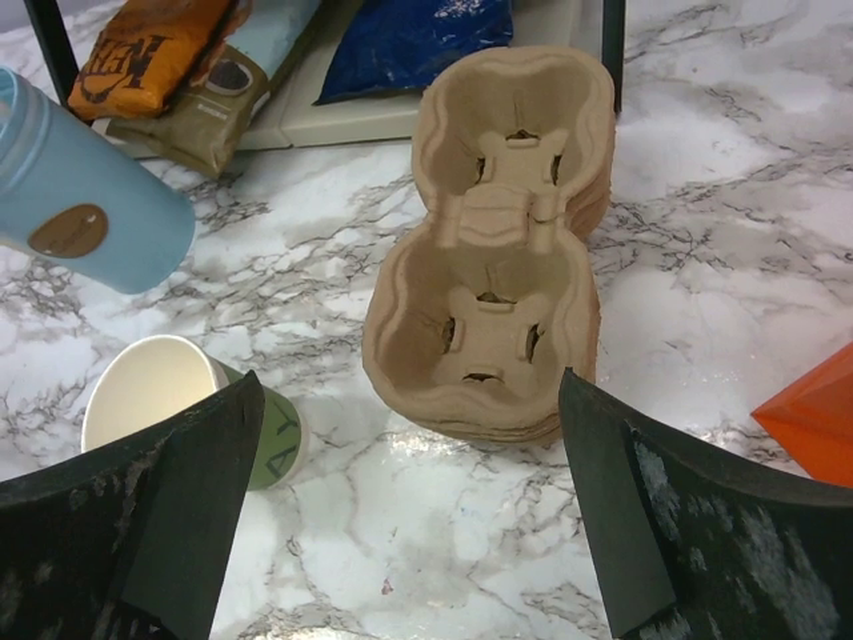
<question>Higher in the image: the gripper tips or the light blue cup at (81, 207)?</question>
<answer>The light blue cup at (81, 207).</answer>
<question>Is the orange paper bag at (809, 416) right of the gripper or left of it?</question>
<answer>Right.</answer>
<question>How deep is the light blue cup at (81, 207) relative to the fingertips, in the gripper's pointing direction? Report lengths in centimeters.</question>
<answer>22.0cm.</answer>
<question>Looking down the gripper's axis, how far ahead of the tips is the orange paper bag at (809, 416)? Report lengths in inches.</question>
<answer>1.2in.</answer>
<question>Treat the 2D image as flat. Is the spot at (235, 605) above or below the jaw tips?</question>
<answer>Below.</answer>
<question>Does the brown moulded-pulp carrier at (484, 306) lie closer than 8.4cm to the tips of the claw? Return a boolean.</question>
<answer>False</answer>
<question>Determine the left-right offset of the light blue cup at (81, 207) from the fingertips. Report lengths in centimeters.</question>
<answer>Left: 23.9cm.</answer>
